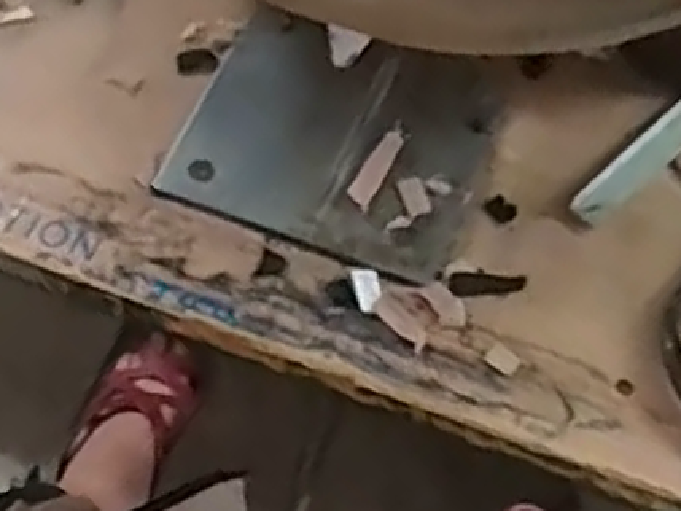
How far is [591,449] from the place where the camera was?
1.351ft

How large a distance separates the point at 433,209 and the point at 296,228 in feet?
0.189

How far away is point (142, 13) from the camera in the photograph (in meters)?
0.502

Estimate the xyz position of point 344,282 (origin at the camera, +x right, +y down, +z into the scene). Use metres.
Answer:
(0.001, 0.011, 0.439)

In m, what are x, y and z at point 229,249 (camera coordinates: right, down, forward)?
(-0.044, -0.002, 0.440)

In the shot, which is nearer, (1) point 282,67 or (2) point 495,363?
(2) point 495,363

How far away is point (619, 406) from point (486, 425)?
0.051 m

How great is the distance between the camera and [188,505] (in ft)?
1.942

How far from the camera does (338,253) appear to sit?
445mm

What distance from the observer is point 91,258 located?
0.429 m

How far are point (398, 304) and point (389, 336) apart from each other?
1.4cm

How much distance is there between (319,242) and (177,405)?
555mm

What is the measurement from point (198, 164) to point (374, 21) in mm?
198

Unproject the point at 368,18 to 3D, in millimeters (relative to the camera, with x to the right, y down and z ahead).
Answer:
(6, -57, 272)

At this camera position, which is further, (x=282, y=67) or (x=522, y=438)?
(x=282, y=67)

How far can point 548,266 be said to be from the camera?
454mm

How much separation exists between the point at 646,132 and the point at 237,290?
0.192 m

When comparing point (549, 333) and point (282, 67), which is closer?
point (549, 333)

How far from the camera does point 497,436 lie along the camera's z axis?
415 mm

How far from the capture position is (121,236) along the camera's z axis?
437 mm

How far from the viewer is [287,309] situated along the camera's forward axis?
16.85 inches
